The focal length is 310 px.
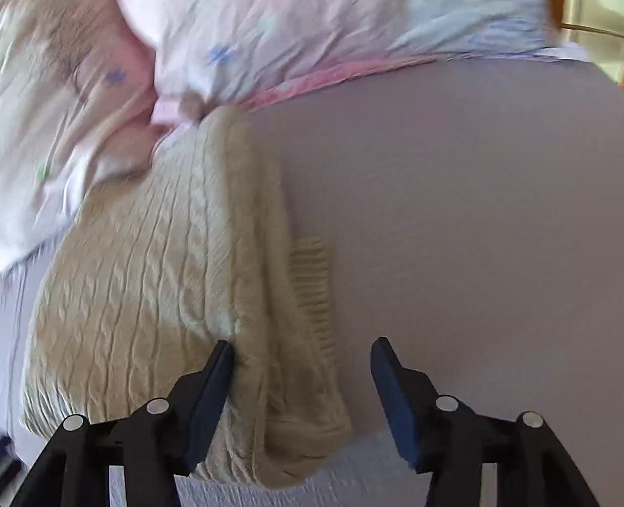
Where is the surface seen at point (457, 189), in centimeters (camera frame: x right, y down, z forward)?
(9.5, -4.2, 18.1)

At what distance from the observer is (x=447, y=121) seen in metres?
0.212

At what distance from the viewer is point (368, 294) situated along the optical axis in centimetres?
16.6

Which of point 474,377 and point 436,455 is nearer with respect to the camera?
point 436,455

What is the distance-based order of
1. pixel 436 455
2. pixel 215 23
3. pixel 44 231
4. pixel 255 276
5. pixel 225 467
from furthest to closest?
pixel 44 231 > pixel 215 23 > pixel 255 276 > pixel 225 467 > pixel 436 455

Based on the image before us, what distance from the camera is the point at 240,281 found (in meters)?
0.123

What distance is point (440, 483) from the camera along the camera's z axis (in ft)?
0.158

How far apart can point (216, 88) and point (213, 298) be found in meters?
0.237

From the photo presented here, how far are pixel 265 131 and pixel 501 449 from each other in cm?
27.1

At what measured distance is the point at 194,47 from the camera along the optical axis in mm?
220

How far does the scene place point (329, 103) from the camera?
256 millimetres

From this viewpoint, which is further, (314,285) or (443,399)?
(314,285)

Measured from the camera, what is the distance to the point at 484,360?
133mm

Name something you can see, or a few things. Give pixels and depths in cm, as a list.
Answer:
- ribbed cuff (312,274): 17.5 cm
- sweater (146,284): 14.0 cm

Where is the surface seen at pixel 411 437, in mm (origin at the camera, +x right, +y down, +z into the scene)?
(28, 50, 70)

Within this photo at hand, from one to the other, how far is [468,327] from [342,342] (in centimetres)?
6.9

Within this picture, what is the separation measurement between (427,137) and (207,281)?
0.611ft

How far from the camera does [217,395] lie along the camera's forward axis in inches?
3.54
